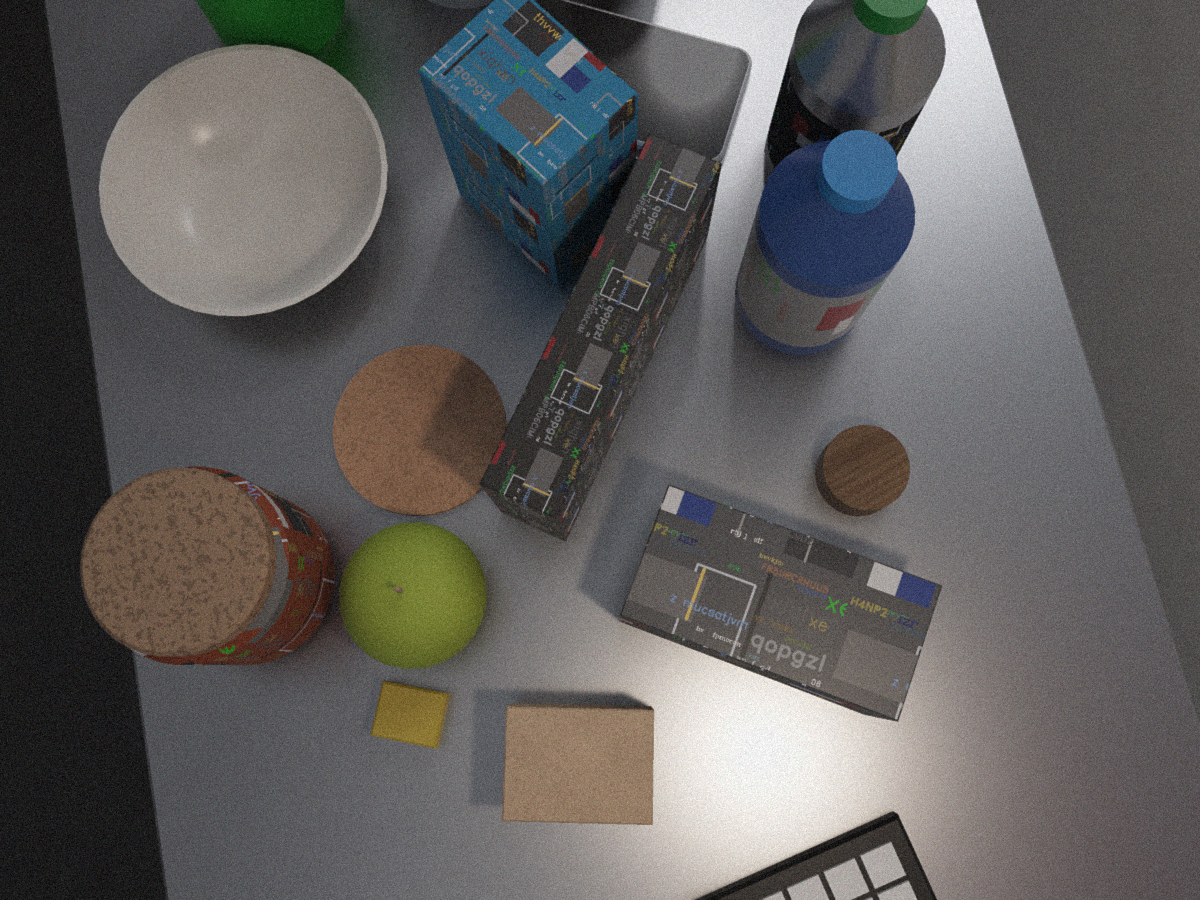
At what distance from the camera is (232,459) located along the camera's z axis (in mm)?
600

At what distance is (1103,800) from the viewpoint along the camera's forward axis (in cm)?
56.1

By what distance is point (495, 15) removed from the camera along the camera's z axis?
0.50m

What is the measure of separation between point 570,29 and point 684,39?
0.06 metres

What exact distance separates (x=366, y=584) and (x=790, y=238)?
24.5 centimetres

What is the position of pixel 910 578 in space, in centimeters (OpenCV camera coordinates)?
(13.8, 5.7, 51.0)

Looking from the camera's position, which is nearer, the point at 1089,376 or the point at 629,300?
the point at 629,300

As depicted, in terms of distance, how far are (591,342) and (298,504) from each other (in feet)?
0.63

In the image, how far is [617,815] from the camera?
1.683 feet

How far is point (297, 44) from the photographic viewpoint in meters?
0.63

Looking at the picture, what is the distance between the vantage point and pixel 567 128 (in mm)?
487

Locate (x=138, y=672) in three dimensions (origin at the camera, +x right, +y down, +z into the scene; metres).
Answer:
(-0.234, 0.113, 0.581)

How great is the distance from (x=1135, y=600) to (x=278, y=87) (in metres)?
0.52

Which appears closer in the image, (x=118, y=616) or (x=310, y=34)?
(x=118, y=616)

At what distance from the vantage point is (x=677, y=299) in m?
0.60

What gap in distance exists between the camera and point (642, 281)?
514 mm
